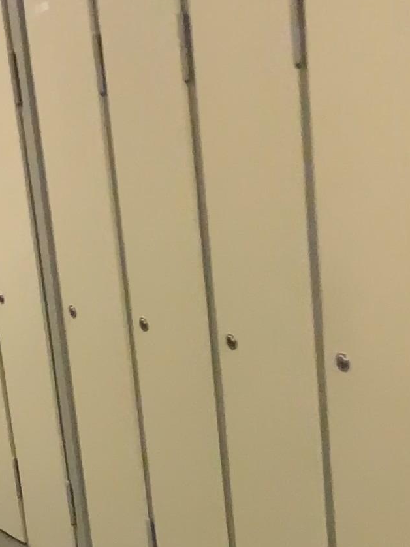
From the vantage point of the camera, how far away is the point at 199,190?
212 cm

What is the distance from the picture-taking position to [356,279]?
1814 mm

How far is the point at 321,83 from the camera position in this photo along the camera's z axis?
180 cm

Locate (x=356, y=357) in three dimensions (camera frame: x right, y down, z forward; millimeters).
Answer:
(266, 149, 1844)

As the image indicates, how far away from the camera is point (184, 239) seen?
7.18ft

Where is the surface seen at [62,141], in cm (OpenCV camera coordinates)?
(-34, -31, 253)

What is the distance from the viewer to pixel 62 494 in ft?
9.34

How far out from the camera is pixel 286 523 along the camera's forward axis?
81.8 inches

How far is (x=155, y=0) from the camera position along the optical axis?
7.02 feet

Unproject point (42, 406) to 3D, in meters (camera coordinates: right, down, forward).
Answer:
(-0.45, 0.37, 2.85)

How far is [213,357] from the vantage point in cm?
217

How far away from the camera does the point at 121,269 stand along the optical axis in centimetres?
241
